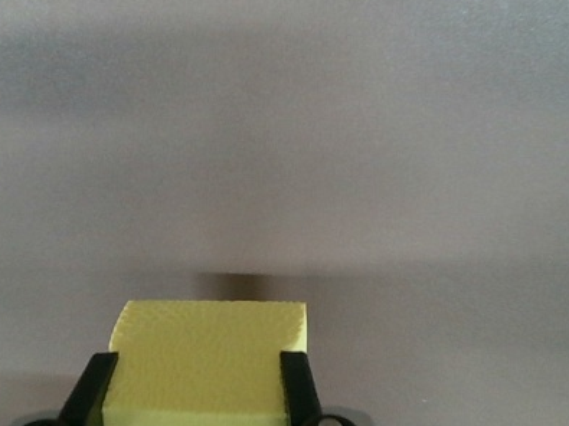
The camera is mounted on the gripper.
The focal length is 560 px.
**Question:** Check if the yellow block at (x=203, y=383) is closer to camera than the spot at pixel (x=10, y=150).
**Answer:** yes

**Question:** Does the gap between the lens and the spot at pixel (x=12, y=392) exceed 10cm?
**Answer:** yes

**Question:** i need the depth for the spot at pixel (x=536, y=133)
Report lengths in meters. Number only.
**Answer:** 0.190

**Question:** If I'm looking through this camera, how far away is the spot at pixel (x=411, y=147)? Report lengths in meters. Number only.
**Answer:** 0.195

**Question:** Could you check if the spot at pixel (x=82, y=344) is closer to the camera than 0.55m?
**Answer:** yes

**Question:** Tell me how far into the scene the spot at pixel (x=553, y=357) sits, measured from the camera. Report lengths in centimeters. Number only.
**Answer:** 21.7

